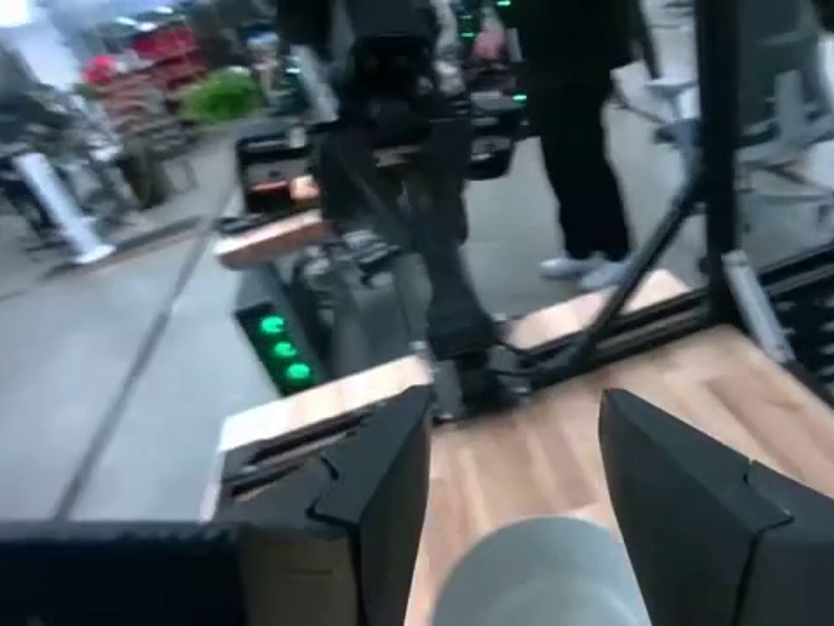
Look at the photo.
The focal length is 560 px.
[request] What do the fingertips have to move, sideways, up/down and forward/back, to reach the grey bowl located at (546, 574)?
Options: right: 45 millimetres / down: 279 millimetres / forward: 243 millimetres | left: 45 millimetres / up: 279 millimetres / forward: 243 millimetres | right: 45 millimetres / up: 279 millimetres / forward: 243 millimetres | left: 45 millimetres / down: 279 millimetres / forward: 243 millimetres
[reply] right: 45 millimetres / down: 279 millimetres / forward: 243 millimetres
